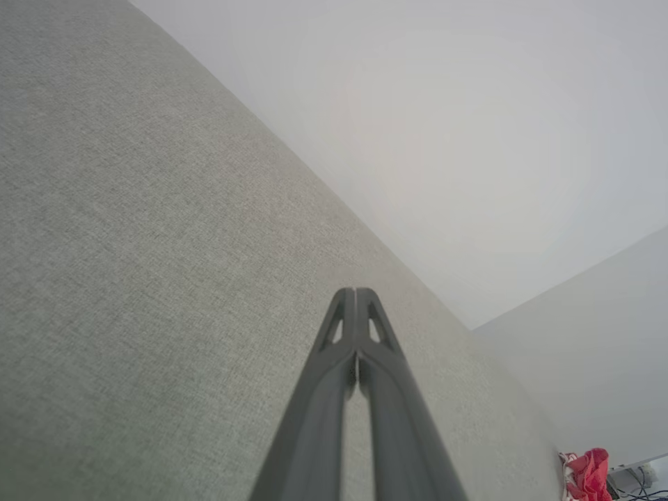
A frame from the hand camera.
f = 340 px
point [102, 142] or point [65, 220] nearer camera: point [65, 220]
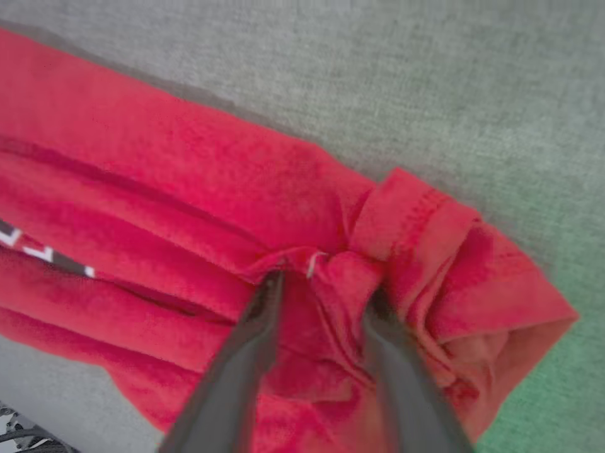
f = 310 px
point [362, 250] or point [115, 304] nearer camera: point [362, 250]
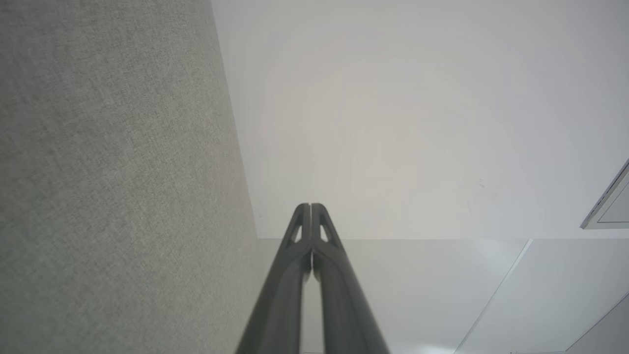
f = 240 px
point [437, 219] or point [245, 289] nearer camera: point [245, 289]
